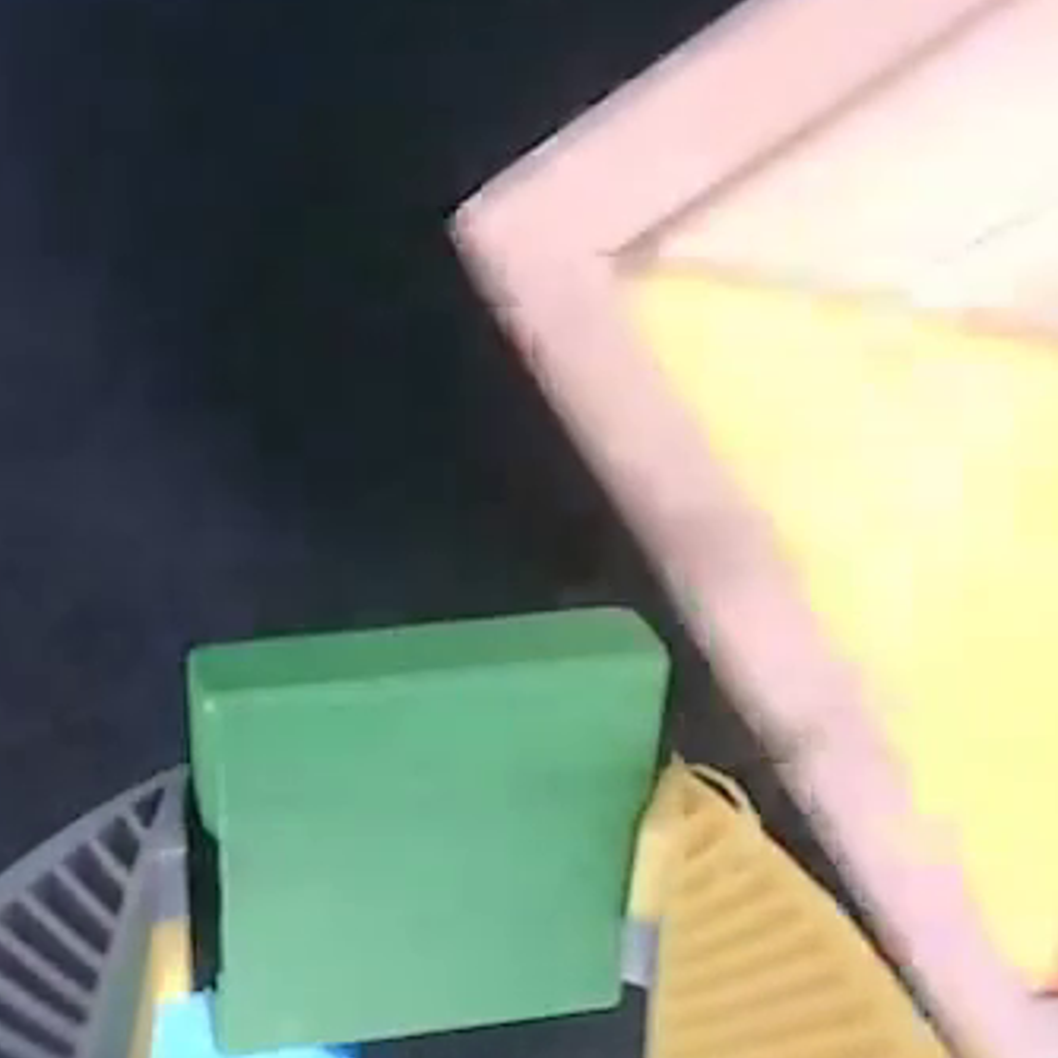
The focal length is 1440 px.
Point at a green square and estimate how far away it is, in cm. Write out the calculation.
Position in the image: (422, 799)
Opposite edges: (220, 849), (642, 810)
Size in the image = √((642 − 220)² + (849 − 810)²) = 424 px
Real size ≈ 3.6 cm
Distance from the camera = focal length × real size / size in the image = 1440 × 3.6 / 424 = 12.2 cm
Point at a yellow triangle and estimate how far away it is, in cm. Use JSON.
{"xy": [1027, 530], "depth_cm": 14.3}
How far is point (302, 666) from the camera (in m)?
0.115
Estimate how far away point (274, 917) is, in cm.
12.2
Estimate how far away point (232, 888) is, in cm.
12.0
